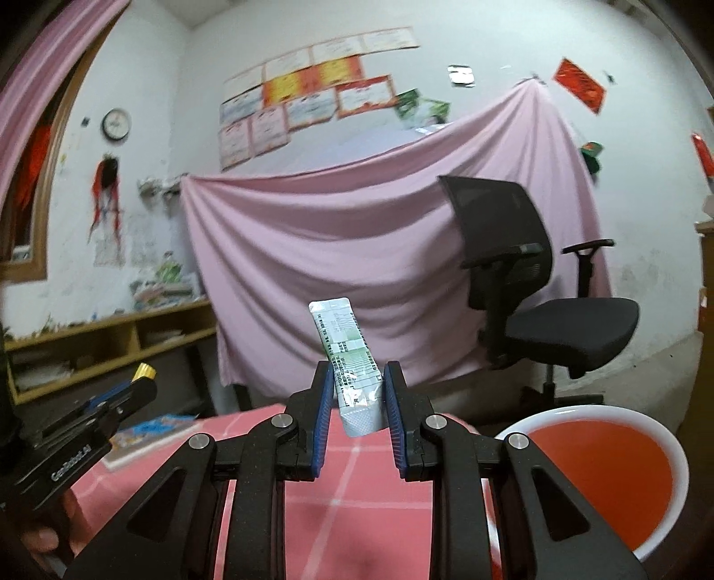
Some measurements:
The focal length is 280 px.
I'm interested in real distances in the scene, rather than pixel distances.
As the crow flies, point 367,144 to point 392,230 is 16.1in.
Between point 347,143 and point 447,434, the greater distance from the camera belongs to point 347,143.
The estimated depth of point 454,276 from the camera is 38.8in.
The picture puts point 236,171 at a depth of 46.5in.
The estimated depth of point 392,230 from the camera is 41.1in.
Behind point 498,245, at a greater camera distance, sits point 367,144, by 12.4in.
